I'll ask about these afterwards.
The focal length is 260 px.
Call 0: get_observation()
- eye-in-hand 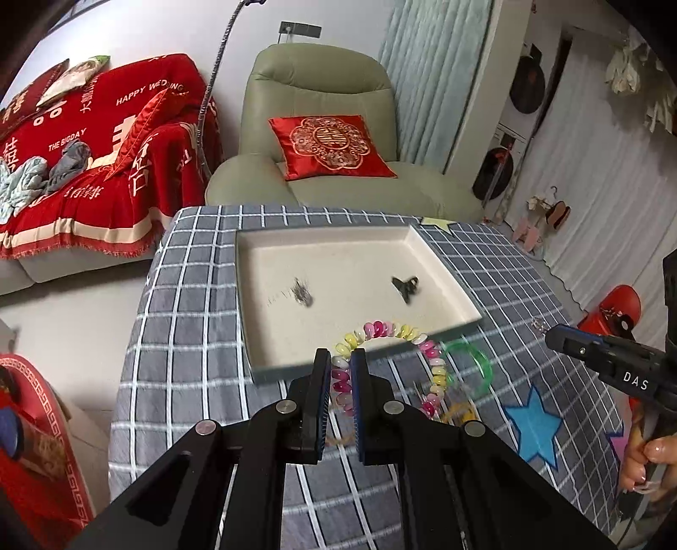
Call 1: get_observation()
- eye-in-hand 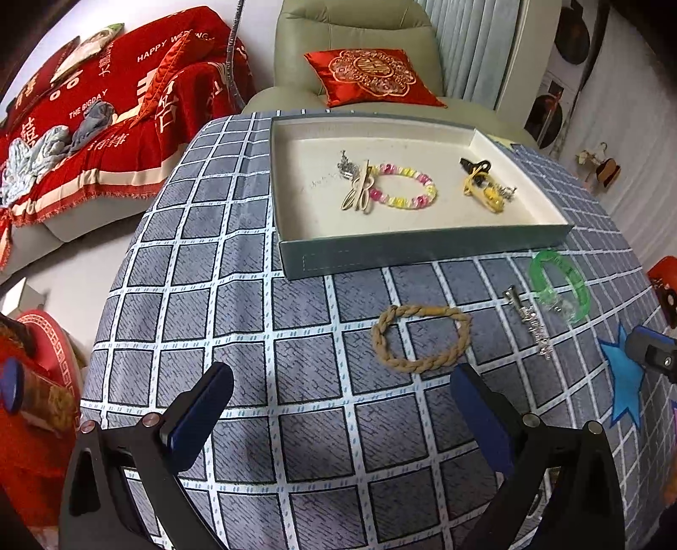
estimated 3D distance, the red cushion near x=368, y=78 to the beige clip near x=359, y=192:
75 centimetres
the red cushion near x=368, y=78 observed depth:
64 centimetres
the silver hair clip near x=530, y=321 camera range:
16 centimetres
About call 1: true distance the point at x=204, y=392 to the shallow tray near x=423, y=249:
15 centimetres
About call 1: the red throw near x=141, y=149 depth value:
57 centimetres
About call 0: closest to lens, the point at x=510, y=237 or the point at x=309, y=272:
the point at x=309, y=272
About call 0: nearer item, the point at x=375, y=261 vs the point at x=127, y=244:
the point at x=375, y=261
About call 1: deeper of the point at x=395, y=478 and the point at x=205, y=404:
the point at x=395, y=478
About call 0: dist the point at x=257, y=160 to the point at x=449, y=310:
77 centimetres
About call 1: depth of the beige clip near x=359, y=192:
20 centimetres
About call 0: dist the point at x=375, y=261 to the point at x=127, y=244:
84 centimetres
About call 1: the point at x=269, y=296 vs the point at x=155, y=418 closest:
the point at x=155, y=418
